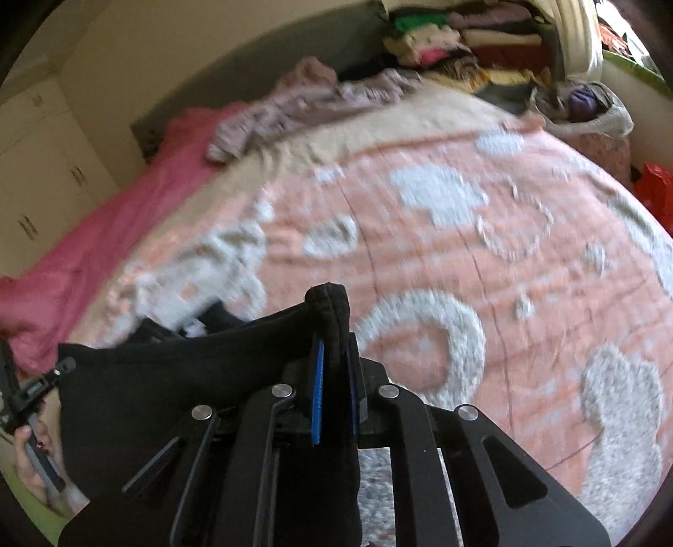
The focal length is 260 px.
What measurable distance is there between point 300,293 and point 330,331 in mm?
118

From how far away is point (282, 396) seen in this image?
7.3 centimetres

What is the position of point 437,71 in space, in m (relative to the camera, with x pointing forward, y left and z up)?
(0.903, -0.511, 1.018)

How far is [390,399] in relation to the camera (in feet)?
0.234

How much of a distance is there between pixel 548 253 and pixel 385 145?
0.316 meters

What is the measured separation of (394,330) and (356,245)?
10.0 cm

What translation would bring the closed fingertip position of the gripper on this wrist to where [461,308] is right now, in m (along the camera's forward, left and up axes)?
(0.028, -0.084, 0.015)

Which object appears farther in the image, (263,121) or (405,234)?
(263,121)

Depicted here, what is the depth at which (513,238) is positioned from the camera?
0.582ft

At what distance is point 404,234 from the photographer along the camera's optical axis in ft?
0.741

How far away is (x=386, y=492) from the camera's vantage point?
9.9cm

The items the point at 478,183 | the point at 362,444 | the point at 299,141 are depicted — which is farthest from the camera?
the point at 299,141

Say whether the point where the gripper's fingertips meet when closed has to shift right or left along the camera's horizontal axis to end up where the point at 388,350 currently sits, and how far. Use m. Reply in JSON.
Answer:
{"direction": "right", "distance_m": 0.034}

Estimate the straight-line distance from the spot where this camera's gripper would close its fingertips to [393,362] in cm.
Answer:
4.6

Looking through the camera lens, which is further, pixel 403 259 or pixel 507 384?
pixel 403 259

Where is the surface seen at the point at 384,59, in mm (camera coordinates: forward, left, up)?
(1129, -299, 1305)

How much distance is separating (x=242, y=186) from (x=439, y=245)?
1.464ft

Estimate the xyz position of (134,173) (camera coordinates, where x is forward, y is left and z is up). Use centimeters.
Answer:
(177.8, 192.0, 98.3)

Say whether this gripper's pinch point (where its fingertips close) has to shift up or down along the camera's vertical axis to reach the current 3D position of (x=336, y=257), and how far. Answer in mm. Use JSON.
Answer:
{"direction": "up", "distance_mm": 54}

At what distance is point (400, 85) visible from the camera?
22.39 inches

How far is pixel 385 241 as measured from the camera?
0.229m

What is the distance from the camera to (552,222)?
0.169 m

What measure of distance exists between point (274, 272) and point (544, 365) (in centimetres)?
24.2

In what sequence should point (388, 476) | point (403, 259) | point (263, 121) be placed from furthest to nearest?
point (263, 121)
point (403, 259)
point (388, 476)

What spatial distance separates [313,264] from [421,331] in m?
0.124

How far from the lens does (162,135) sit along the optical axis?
1380 mm

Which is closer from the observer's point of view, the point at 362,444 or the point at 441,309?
the point at 362,444
